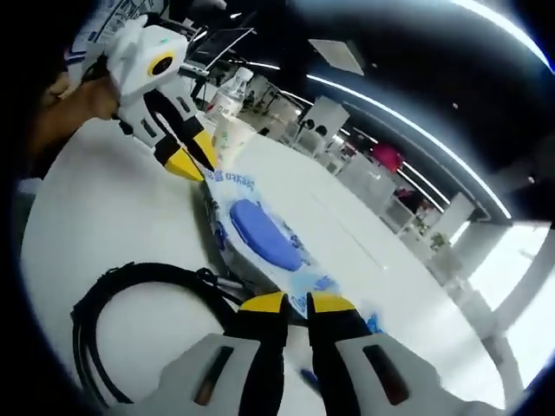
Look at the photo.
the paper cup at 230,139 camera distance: 10 inches
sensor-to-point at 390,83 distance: 98 inches
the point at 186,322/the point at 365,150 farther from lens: The point at 365,150
